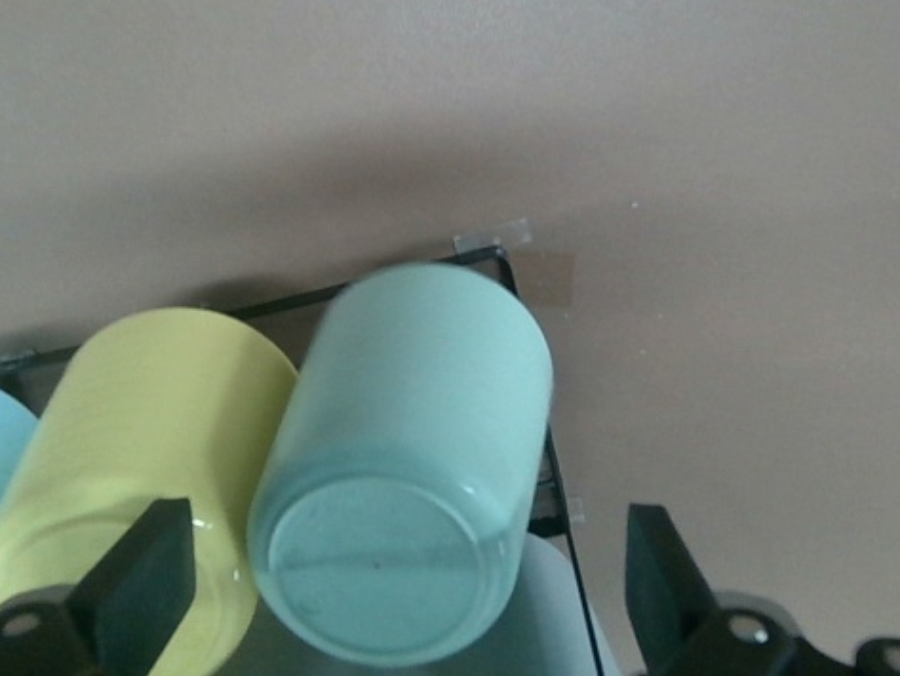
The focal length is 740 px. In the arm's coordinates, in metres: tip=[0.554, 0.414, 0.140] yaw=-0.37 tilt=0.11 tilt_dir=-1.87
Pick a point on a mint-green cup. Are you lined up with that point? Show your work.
Mint-green cup: at (404, 488)
Spot straight below the gripper: (416, 520)
Offset right in the image ≈ -0.003 m
Offset up in the image ≈ 0.013 m
Image right, in the arm's axes = (cos(yaw), sin(yaw)) = (cos(-0.37), sin(-0.37)) = (0.932, -0.362)
Image up, in the arm's axes = (-sin(yaw), cos(yaw)) = (0.362, 0.932)
Move = offset right · image right + offset up · image up = -0.003 · (0.932, -0.362) + 0.013 · (0.362, 0.932) = (0.002, 0.013) m
Goal = tip + move = (0.554, 0.414) + (0.002, 0.013) = (0.556, 0.427) m
Length of the move = √(0.002² + 0.013²) = 0.013 m
Lined up (within 0.02 m)? 0.013 < 0.02, so yes
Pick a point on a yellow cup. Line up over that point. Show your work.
Yellow cup: at (137, 461)
Spot straight below the gripper: (416, 520)
Offset right in the image ≈ -0.065 m
Offset up in the image ≈ 0.011 m
Image right, in the arm's axes = (cos(yaw), sin(yaw)) = (cos(-0.37), sin(-0.37)) = (0.932, -0.362)
Image up, in the arm's axes = (-sin(yaw), cos(yaw)) = (0.362, 0.932)
Move = offset right · image right + offset up · image up = -0.065 · (0.932, -0.362) + 0.011 · (0.362, 0.932) = (-0.057, 0.034) m
Goal = tip + move = (0.554, 0.414) + (-0.057, 0.034) = (0.497, 0.448) m
Length of the move = √((-0.057)² + 0.034²) = 0.066 m
Already lined up (within 0.02 m)? 0.066 ≥ 0.02, so no
